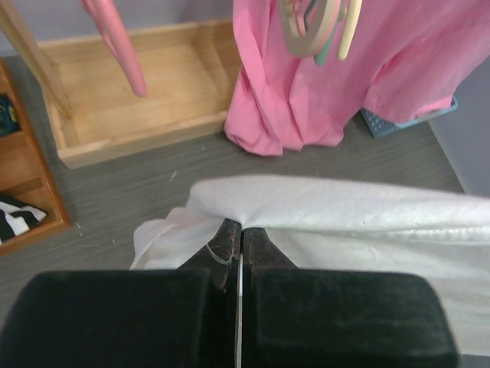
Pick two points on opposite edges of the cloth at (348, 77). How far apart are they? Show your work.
Actual size ≈ 38.5 cm
Edges: (238, 77), (464, 77)
Size in pixels = 464 - 238 = 226 px
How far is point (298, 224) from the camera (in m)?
0.144
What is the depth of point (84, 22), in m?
0.601
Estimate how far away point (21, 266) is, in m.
0.484
